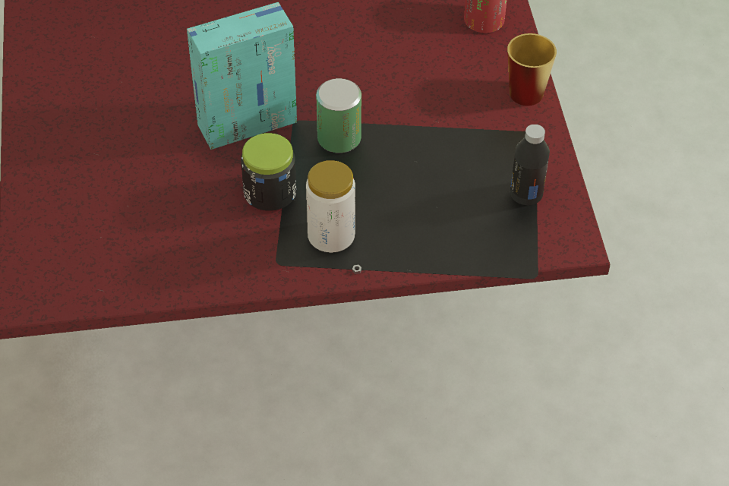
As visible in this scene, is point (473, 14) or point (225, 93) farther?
point (473, 14)

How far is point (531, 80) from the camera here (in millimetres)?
2500

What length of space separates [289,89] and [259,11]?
0.151 metres

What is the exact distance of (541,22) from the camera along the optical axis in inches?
153.18

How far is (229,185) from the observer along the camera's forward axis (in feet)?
7.993

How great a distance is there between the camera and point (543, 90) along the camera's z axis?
2.542 meters

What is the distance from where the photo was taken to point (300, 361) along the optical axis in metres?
3.200

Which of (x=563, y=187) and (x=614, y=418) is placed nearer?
(x=563, y=187)

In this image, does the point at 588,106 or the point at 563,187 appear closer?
the point at 563,187

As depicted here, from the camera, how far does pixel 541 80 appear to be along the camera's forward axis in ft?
8.217

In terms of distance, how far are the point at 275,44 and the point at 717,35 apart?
6.080 feet

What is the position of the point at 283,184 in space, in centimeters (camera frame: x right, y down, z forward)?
(-12.9, -9.4, 235.6)

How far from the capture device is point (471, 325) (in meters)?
3.266

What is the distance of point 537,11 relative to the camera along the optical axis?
3917 millimetres

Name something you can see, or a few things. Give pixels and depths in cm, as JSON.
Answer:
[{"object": "cup", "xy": [529, 67], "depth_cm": 247.0}, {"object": "box", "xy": [243, 74], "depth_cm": 238.8}]

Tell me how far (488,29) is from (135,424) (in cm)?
112.8

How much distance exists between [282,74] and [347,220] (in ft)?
0.970

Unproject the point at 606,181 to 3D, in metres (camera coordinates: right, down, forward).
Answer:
(0.581, -0.147, 3.537)
